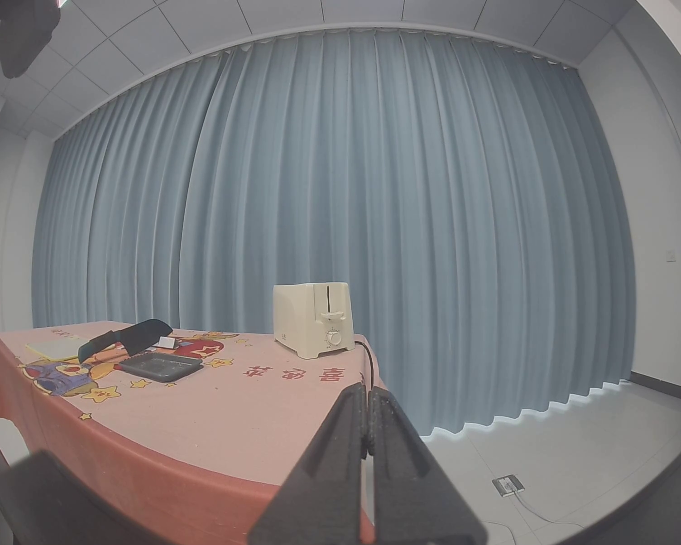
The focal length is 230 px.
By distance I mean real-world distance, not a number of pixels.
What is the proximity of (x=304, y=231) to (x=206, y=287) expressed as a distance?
0.673 metres

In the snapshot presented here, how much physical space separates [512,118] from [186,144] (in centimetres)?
227.8

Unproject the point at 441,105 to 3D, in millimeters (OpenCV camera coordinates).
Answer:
(615, -1063, 1205)

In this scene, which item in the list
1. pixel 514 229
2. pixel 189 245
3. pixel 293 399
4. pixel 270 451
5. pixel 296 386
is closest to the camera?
pixel 270 451

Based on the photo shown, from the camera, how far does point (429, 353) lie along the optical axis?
1163 mm

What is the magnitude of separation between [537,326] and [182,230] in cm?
224.9

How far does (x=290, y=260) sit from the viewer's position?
1.264 meters

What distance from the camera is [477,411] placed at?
1119 mm

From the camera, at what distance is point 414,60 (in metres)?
1.271

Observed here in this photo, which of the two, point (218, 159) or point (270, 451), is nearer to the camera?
point (270, 451)

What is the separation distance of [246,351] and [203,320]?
3.300 ft

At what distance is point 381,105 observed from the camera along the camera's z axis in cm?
125.1

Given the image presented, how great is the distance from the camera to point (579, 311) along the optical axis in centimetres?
105.1

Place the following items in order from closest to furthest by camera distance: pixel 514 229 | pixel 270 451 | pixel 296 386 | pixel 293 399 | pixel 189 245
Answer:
pixel 270 451, pixel 293 399, pixel 296 386, pixel 514 229, pixel 189 245

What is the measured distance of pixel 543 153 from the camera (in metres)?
1.120

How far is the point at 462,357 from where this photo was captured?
1133 millimetres

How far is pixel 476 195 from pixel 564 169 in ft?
2.598

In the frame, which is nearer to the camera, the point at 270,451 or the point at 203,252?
the point at 270,451

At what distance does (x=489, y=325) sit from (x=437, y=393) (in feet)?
1.616

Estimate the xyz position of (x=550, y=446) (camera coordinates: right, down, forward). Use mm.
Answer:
(1062, 934, 755)

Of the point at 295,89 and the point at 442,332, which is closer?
the point at 442,332

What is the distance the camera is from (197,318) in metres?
1.313

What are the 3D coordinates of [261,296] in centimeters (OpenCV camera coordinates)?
(-43.5, 13.5, 127.4)
